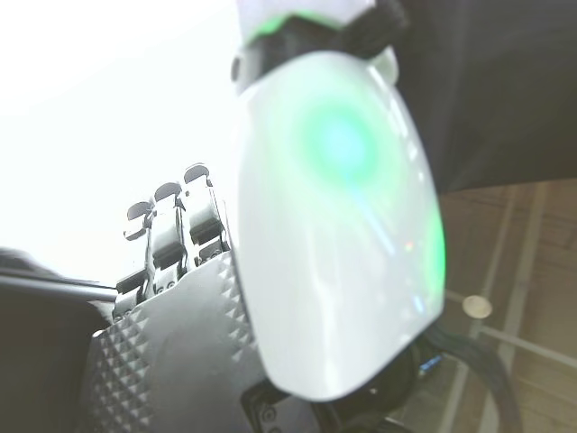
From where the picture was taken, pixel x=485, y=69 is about 30 in away.
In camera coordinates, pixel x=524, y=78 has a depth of 30 in.
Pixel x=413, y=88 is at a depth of 31 in.
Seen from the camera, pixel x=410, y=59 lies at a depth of 29 in.
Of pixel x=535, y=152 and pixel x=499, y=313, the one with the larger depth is pixel x=499, y=313.
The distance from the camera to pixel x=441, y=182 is 41 in.
